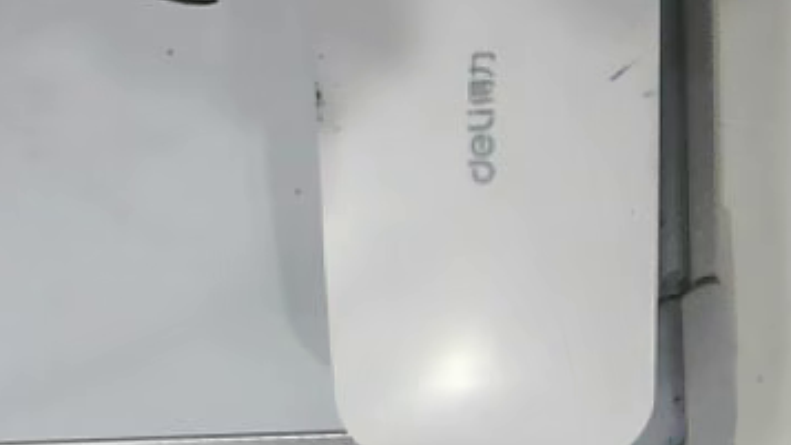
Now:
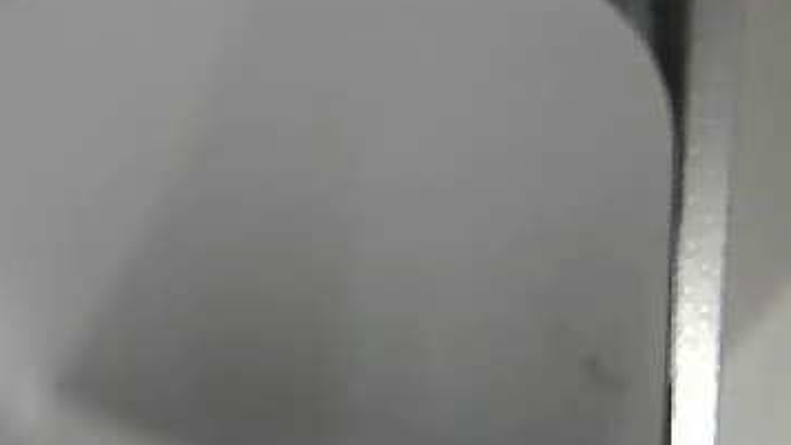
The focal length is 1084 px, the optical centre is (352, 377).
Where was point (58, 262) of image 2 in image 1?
out of view
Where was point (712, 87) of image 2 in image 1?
out of view
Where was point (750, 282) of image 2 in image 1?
out of view
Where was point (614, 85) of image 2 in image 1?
out of view
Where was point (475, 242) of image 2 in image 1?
out of view
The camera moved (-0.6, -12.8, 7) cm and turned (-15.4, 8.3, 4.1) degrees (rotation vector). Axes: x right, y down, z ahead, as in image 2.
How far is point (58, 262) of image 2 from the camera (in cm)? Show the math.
Match in image 1: out of view, so can't triangulate
Estimated depth: about 9.0 cm
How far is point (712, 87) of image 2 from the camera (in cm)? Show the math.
Match in image 1: out of view, so can't triangulate
Estimated depth: about 11.7 cm
